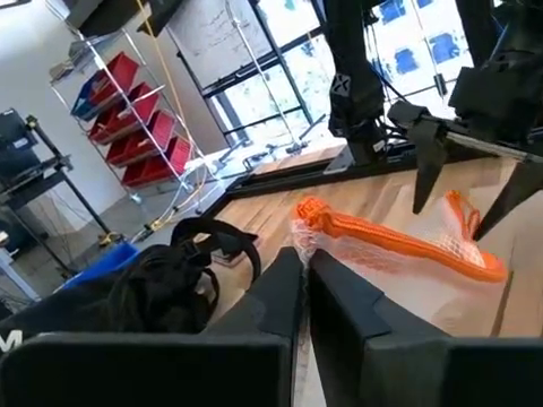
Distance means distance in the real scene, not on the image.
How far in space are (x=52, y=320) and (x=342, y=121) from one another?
0.520 metres

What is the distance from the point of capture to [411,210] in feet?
1.674

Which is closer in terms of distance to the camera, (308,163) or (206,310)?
(206,310)

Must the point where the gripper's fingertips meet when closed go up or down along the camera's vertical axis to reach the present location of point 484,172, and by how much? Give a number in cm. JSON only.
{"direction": "up", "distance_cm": 6.4}

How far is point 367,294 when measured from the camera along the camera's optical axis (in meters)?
0.076

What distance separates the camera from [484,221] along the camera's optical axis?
1.100 feet

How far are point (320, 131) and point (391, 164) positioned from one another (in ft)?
10.137

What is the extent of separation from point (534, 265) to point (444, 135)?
0.149 m

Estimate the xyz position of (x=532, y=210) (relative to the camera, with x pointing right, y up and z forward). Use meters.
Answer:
(0.290, -0.008, 0.409)

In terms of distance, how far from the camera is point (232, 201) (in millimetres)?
884

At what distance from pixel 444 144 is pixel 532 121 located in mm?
76

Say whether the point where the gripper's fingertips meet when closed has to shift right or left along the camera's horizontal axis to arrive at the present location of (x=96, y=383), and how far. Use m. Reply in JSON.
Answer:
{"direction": "left", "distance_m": 0.025}

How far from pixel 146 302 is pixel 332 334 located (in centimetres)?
42.7

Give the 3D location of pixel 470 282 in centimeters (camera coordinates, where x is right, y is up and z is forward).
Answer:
(19.7, -7.8, 36.3)

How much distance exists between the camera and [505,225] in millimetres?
409

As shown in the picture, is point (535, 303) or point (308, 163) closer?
point (535, 303)

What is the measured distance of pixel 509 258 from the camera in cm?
36.6

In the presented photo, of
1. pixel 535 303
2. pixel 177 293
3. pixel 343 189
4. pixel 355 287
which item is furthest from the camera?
pixel 343 189

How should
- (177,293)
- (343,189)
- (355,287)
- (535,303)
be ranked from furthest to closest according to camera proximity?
(343,189) > (177,293) > (535,303) > (355,287)

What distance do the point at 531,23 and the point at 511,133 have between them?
90 millimetres

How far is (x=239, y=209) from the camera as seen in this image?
821 millimetres

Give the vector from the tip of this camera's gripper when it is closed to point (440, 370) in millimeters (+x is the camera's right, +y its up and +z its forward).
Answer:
(8, 4, -73)

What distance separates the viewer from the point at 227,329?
0.199 ft

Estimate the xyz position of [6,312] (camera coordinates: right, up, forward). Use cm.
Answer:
(-205.7, -84.6, 276.5)

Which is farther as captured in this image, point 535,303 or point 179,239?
point 179,239

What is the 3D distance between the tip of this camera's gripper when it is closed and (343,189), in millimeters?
573

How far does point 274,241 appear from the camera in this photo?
2.033 ft
